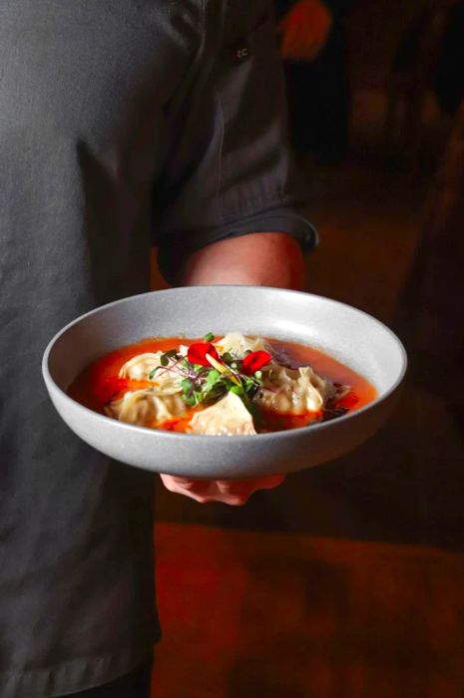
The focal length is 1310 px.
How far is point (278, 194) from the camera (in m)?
1.061
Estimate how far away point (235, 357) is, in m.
0.850
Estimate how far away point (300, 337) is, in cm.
92.7
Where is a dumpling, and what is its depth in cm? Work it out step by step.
Pixel: (293, 390)
Edges: (259, 390), (335, 392)
Apparent size = sqrt((335 - 259)^2 + (392 - 390)^2) = 76 px
Physical size: about 4.8 cm
Distance from the camera = focal length * physical size / apparent size = 1310 * 4.8 / 76 = 82.7 cm
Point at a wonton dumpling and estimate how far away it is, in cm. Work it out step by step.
Pixel: (145, 408)
Edges: (105, 409), (184, 406)
Apparent size = sqrt((184 - 105)^2 + (409 - 406)^2) = 79 px
Physical size: about 4.9 cm
Distance from the camera = focal length * physical size / apparent size = 1310 * 4.9 / 79 = 81.3 cm
